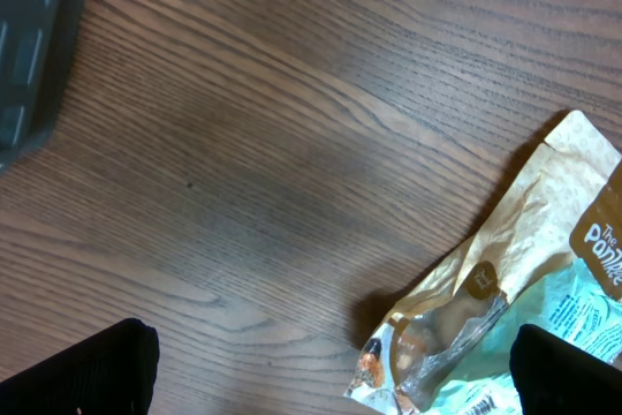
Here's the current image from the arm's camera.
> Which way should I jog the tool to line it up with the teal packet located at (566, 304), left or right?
Right for the teal packet located at (566, 304).
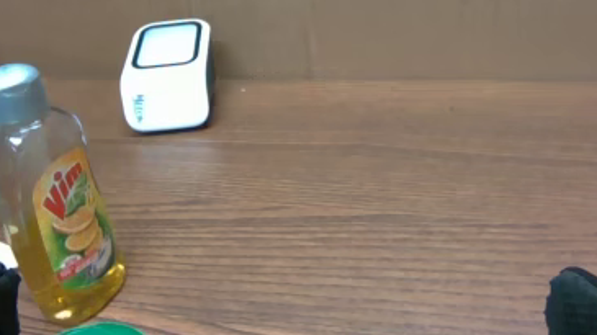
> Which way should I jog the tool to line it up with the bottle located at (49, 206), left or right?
Left for the bottle located at (49, 206).
